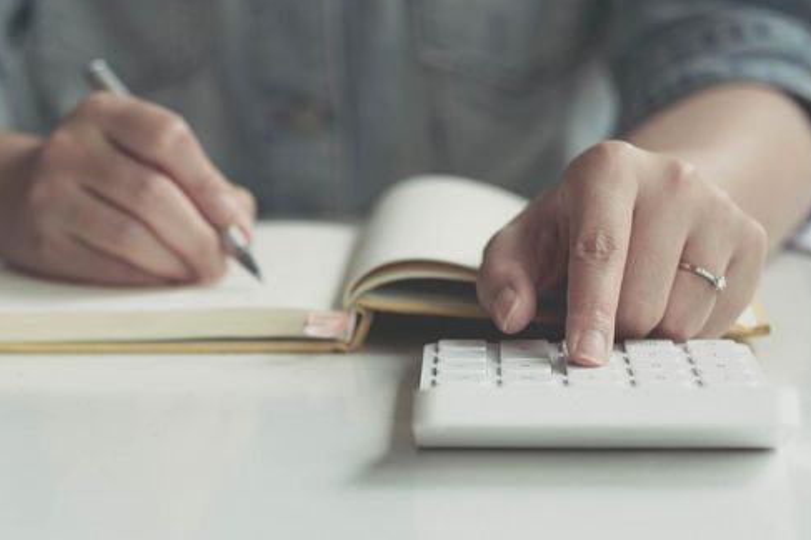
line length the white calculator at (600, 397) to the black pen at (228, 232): 0.19 metres
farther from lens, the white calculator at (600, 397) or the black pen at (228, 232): the black pen
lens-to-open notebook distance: 0.75 metres
